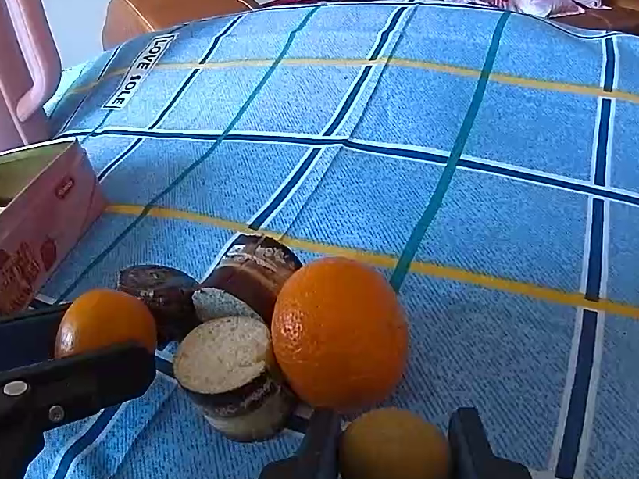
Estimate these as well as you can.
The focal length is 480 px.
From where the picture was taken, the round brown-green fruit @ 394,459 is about 4 inches away.
